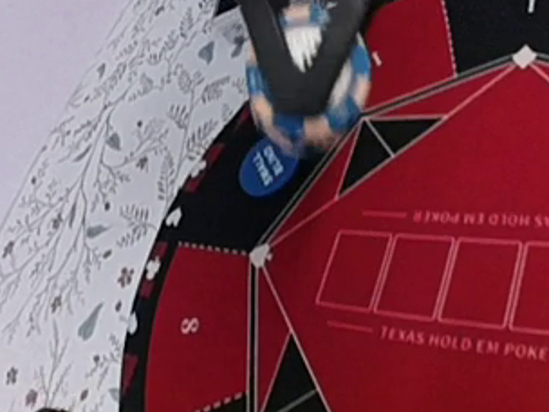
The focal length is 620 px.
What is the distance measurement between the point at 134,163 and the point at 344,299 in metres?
0.257

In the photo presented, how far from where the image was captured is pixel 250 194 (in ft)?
1.367

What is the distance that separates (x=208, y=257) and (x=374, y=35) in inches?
7.66

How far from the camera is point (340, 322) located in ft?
1.080

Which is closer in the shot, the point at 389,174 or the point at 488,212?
the point at 488,212

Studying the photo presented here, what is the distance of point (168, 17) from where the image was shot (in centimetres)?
62.6

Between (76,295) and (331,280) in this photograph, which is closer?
(331,280)

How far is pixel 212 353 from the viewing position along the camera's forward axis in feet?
1.202

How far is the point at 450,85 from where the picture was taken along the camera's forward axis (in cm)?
36.5

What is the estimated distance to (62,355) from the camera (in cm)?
44.9

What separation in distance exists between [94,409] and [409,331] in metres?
0.229

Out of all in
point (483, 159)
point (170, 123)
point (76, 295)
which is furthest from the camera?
point (170, 123)

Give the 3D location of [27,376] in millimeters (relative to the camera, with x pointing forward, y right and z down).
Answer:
(459, -198, 139)

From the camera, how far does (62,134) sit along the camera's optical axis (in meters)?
0.623

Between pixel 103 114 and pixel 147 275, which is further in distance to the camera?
pixel 103 114

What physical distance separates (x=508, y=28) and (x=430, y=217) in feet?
0.454

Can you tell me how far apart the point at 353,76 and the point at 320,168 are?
203 millimetres

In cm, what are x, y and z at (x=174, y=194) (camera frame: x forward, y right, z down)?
(46.7, -7.6, -0.8)

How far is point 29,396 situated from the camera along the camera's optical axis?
44.6cm

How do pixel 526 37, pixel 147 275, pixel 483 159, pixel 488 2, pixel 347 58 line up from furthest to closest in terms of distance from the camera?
pixel 147 275 → pixel 488 2 → pixel 526 37 → pixel 483 159 → pixel 347 58

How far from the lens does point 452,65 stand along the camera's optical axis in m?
0.372

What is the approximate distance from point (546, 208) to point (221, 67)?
31.5 cm

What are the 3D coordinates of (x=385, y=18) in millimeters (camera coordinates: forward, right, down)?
(427, 80, -135)
